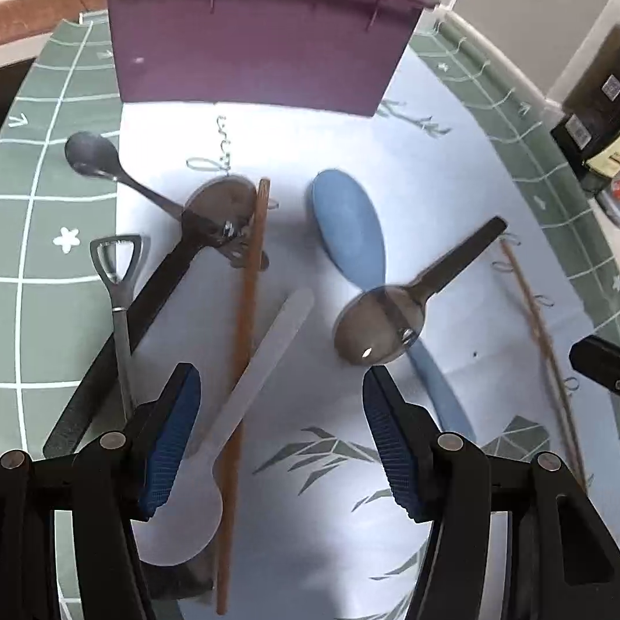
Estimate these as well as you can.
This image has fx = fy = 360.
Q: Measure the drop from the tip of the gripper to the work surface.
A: 1.6 cm
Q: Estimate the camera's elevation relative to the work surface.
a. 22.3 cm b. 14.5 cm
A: b. 14.5 cm
